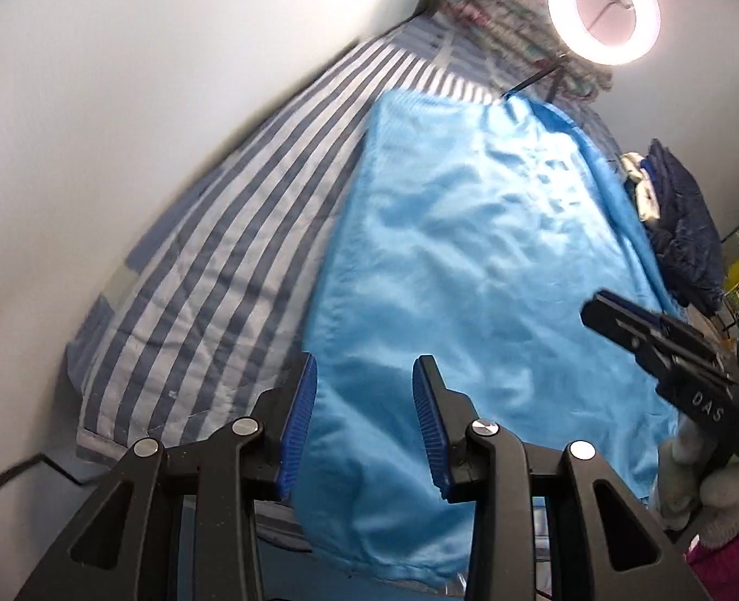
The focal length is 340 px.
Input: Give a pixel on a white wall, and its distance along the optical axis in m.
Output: (117, 99), 0.117 m
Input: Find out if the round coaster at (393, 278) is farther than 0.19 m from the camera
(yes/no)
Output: This photo doesn't show any round coaster.
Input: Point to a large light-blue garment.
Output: (475, 262)
